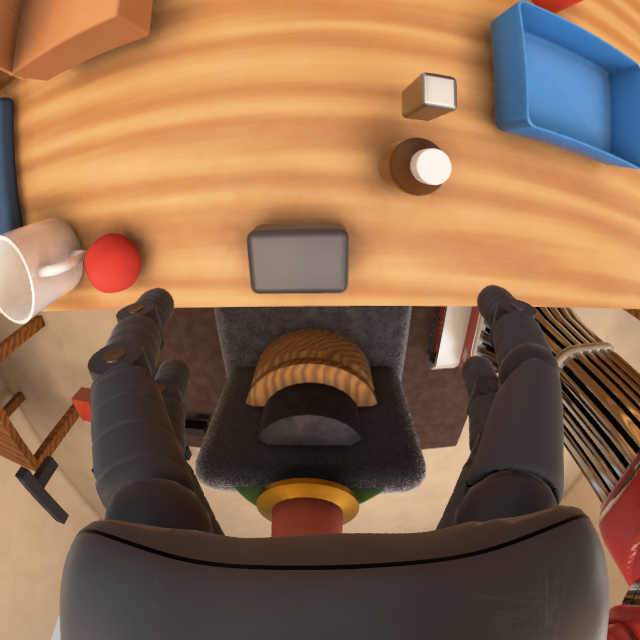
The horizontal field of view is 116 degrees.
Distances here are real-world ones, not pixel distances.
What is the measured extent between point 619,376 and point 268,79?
33.05 inches

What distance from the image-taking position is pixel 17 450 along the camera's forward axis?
3.152 feet

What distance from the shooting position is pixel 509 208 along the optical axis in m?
0.282

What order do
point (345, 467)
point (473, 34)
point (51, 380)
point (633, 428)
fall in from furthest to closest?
point (51, 380), point (345, 467), point (633, 428), point (473, 34)

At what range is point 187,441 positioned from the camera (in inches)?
60.57

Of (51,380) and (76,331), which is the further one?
(51,380)

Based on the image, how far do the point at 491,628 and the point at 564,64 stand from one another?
1.416 ft

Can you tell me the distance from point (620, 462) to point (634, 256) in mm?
382

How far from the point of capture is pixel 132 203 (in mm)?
283

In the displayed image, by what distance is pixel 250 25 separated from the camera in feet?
0.665

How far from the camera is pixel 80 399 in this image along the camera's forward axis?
3.048 ft

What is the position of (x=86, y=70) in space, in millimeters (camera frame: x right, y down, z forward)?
(-264, -282, 204)

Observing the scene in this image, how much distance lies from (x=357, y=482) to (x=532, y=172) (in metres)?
0.759

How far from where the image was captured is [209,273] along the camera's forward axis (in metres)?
0.320

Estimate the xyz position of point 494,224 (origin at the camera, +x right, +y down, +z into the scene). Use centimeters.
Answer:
(18.6, -10.2, 29.1)

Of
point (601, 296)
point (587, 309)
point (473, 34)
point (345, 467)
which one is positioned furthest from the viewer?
point (587, 309)

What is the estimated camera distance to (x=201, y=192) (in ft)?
0.923

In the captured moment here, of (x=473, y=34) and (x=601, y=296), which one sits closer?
(x=473, y=34)

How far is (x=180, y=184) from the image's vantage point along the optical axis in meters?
0.277

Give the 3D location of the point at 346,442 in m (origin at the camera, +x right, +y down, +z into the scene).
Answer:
(0.072, 0.335, 0.815)

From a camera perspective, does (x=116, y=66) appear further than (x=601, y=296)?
No

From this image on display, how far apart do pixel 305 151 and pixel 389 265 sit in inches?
5.56

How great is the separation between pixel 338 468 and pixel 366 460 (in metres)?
0.078
